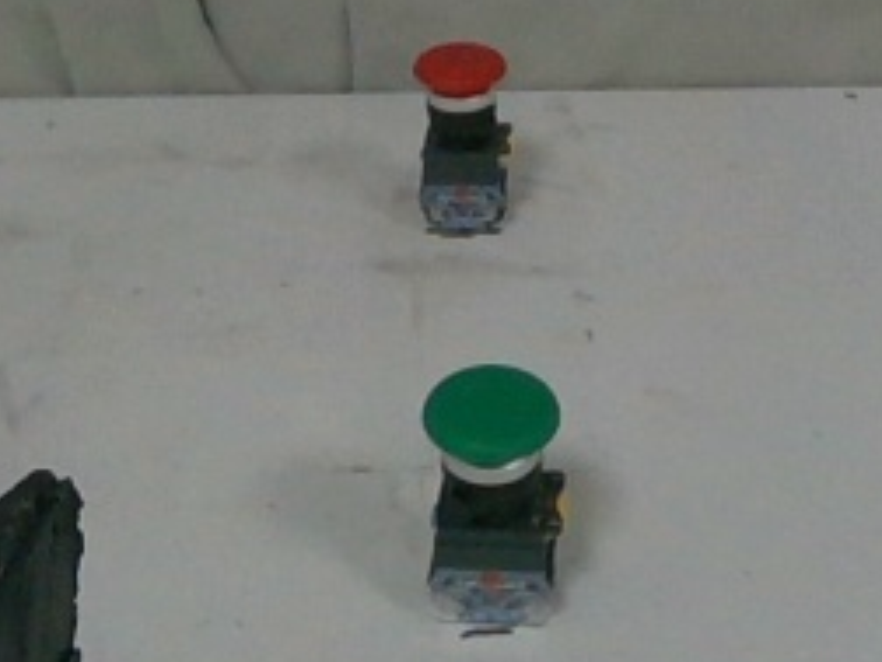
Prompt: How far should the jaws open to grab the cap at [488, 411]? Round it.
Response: 4 cm

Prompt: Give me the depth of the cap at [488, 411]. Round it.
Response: 39 cm

